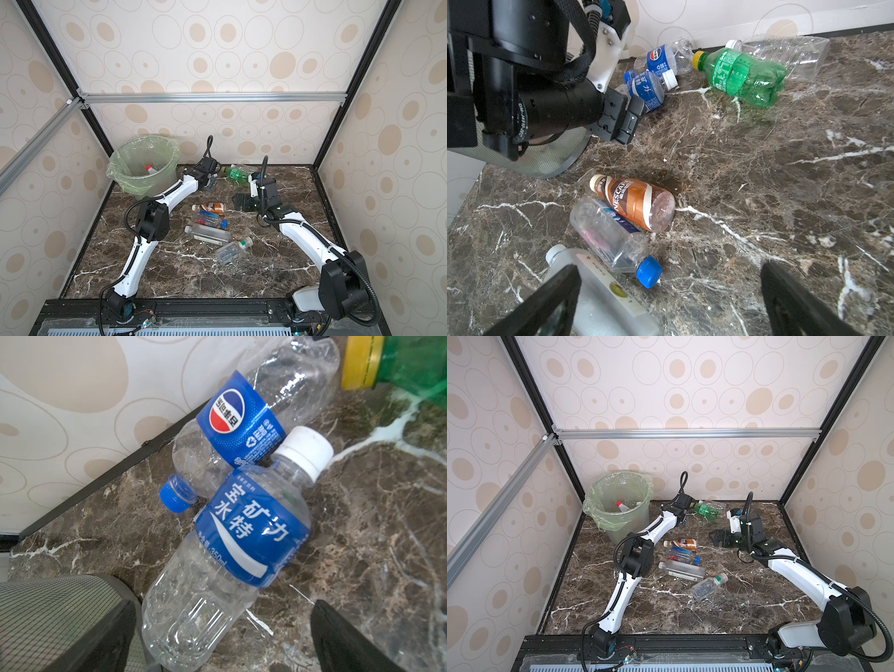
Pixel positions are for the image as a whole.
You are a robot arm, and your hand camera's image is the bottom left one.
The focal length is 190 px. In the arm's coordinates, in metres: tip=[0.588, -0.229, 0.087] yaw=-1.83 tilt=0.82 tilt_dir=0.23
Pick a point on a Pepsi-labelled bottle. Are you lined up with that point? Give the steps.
Pepsi-labelled bottle: pixel (241, 423)
Where the gripper would land if it went straight down: (235, 604)
Error right in the image ≈ 0.010 m
Error up in the image ≈ 0.103 m
Image right, in the arm's axes = (cos(yaw), sin(yaw)) = (cos(-1.83), sin(-1.83)) = (-0.256, -0.967)
Image up, in the arm's axes = (-sin(yaw), cos(yaw)) = (0.967, -0.256)
Move = error right · image right + error up · image up = 0.010 · (-0.256, -0.967) + 0.103 · (0.967, -0.256) = (0.097, -0.036) m
Target = tip + move = (0.588, -0.229) + (0.097, -0.036) = (0.685, -0.265) m
Distance to move = √(0.097² + (-0.036)²) = 0.103 m
Lined up (within 0.02 m)? 0.103 ≥ 0.02, so no
